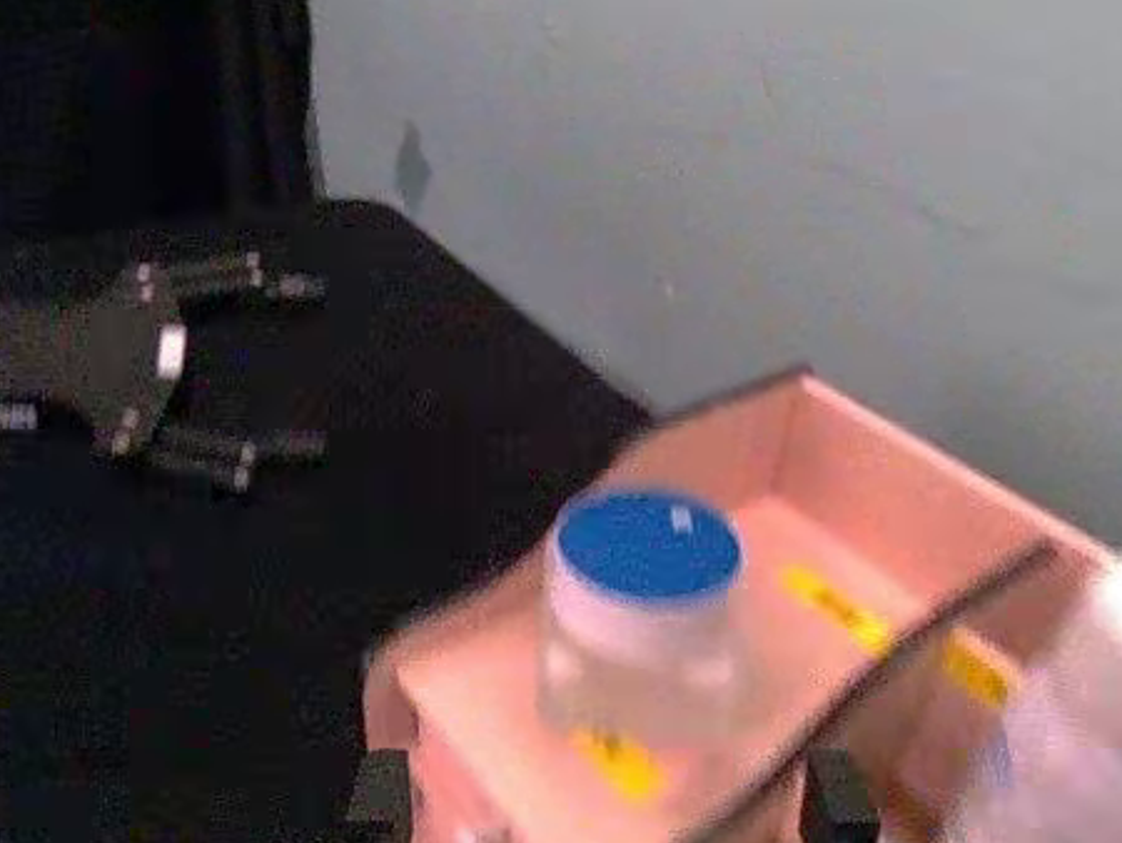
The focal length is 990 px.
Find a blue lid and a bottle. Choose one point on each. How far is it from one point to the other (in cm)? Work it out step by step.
Blue lid: at (649, 544), depth ≈ 27.0 cm
Bottle: at (1103, 779), depth ≈ 19.5 cm
Gap across the image ≈ 9.4 cm
Depth gap = 27.0 − 19.5 = 7.5 cm
Distance = √(gap across the image² + depth gap²) = √(9.4² + 7.5²) = 12.0 cm
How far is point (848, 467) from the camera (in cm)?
35.7
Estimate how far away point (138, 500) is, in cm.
50.4
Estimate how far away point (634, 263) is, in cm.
57.9
